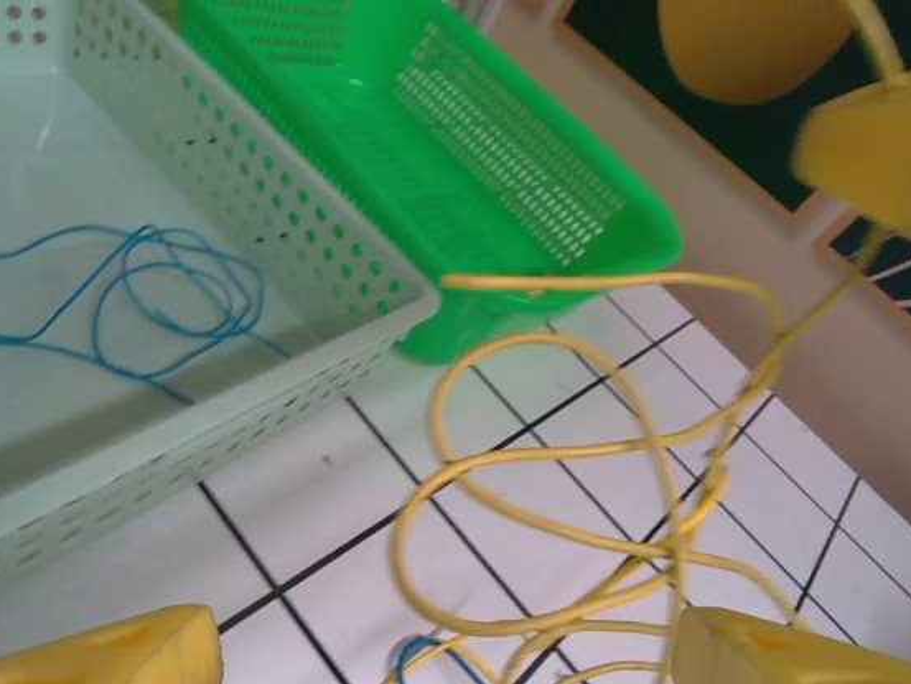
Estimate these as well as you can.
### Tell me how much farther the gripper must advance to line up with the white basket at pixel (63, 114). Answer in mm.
approx. 374 mm

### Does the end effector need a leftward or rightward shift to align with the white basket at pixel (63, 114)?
left

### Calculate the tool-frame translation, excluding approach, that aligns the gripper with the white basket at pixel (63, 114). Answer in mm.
left by 240 mm, up by 52 mm

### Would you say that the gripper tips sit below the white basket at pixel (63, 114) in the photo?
yes

